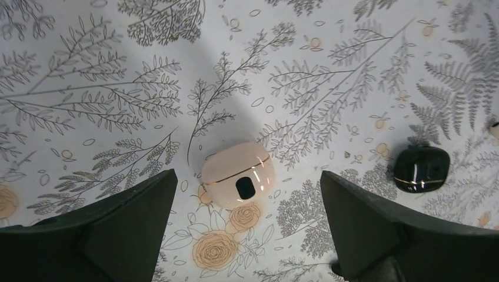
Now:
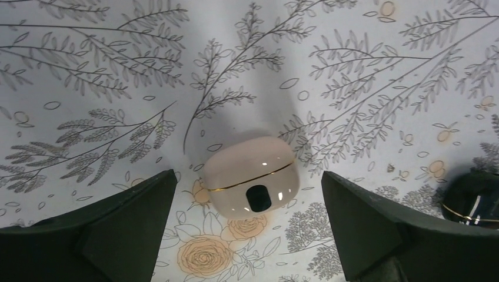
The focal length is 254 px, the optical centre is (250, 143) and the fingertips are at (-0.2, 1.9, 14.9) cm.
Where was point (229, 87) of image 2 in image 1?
[215, 110]
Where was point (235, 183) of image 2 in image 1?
[225, 177]
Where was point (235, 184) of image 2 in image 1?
[225, 177]
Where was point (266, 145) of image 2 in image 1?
[247, 148]
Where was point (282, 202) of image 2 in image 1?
[264, 190]
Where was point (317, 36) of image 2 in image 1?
[271, 67]
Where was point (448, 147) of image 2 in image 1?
[386, 132]
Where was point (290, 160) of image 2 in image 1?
[266, 156]
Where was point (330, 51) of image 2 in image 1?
[283, 75]
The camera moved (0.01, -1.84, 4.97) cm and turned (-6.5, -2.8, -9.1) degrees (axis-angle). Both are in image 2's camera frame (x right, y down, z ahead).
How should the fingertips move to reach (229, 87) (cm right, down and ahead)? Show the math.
In image 1: (215, 110)
Lens distortion: small, but the shift is too small to rely on once the turn is undone
Depth ≈ 13.6 cm
Right of the camera = (x - centre x) * depth / focal length = (229 - 250) * 13.6 / 254 = -1.1 cm
Down from the camera = (y - centre y) * depth / focal length = (87 - 143) * 13.6 / 254 = -3.0 cm
Offset = (right, down, depth) - fingertips = (-1.1, -3.0, 13.6) - (-0.2, 1.9, 14.9) = (-0.9, -4.9, -1.3) cm
Would the fingertips close on that exact spot? no
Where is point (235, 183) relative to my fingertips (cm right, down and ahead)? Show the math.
In image 1: (225, 177)
Lens distortion: small
Without the rotation = (225, 177) rotated by (6.5, 2.8, 9.1) degrees = (235, 145)
Shift in y = 145 - 183 = -38 px
Pixels from centre = 145 - 143 = 2 px
Depth = (focal length * move down - pixels from centre * move ahead) / shift = (254 * (-1.84) - 2 * 4.97) / (-38) = (-467.36 - 9.94) / (-38) = -477.3 / (-38) = 12.6 cm
Right of the camera = (x - centre x) * depth / focal length = (235 - 250) * 12.6 / 254 = -0.7 cm
Down from the camera = (y - centre y) * depth / focal length = (183 - 143) * 12.6 / 254 = 2.0 cm
Offset = (right, down, depth) - fingertips = (-0.7, 2.0, 12.6) - (-0.2, 1.9, 14.9) = (-0.5, 0.1, -2.3) cm
Would the fingertips close on that exact spot? maybe
